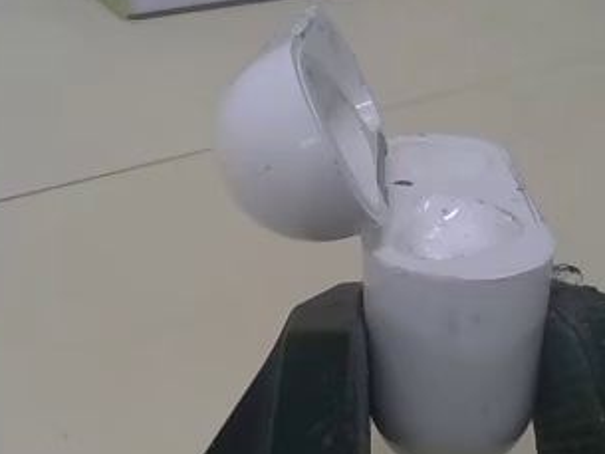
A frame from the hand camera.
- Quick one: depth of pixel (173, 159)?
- 31.9 cm.
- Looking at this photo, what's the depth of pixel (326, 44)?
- 8.7 cm.
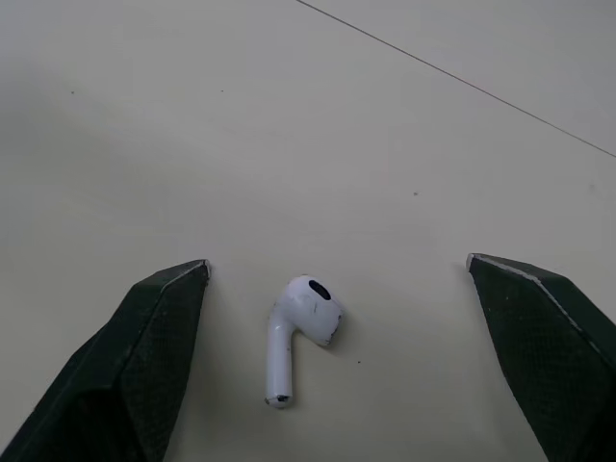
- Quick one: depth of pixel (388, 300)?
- 10.6 cm.
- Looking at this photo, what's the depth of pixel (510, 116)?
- 16.4 cm.
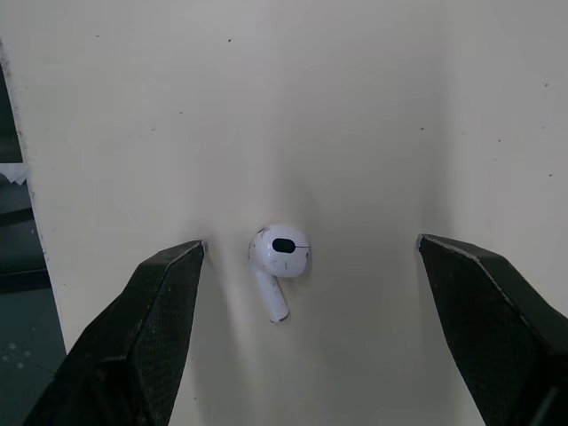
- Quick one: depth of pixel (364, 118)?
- 10.0 cm.
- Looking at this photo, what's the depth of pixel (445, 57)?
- 9.7 cm.
